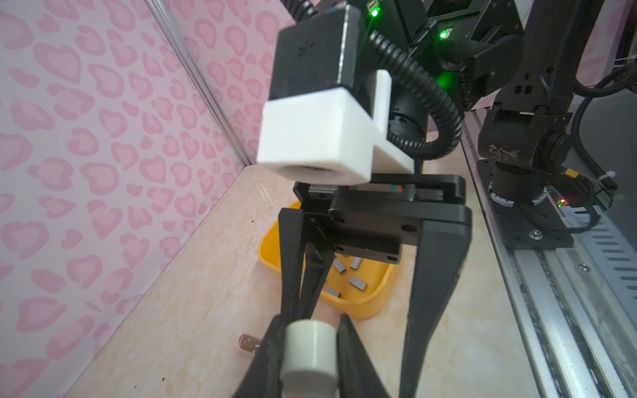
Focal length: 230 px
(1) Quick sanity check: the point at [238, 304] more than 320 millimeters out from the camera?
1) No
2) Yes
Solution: 2) Yes
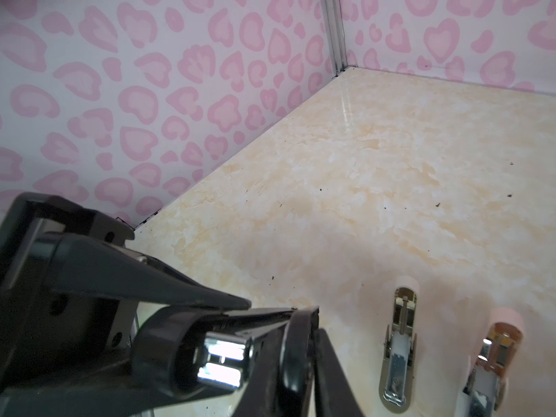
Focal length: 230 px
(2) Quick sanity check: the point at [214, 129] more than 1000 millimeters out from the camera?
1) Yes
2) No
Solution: 2) No
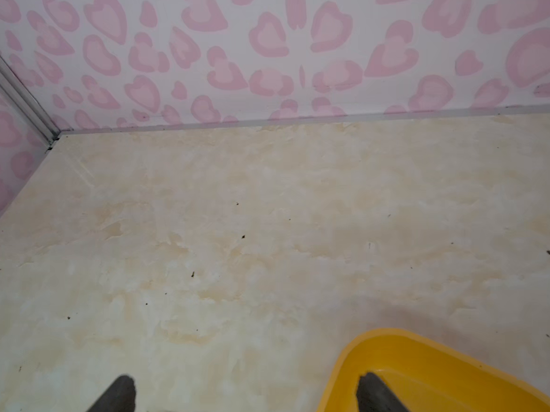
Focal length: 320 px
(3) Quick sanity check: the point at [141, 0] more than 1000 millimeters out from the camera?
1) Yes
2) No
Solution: 2) No
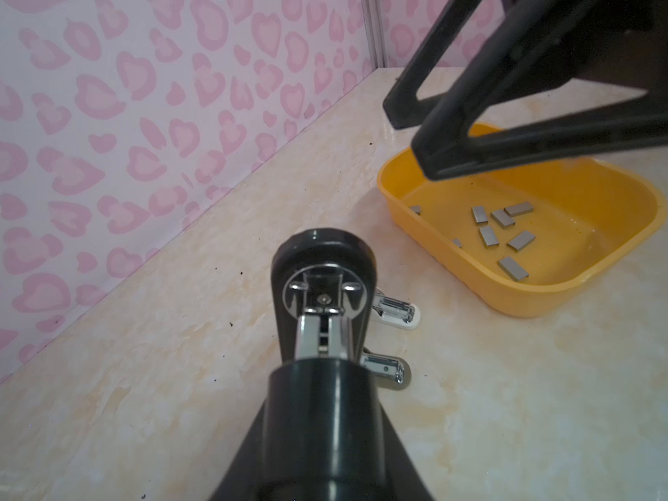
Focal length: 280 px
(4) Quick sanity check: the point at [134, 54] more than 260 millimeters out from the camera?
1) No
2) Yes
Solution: 2) Yes
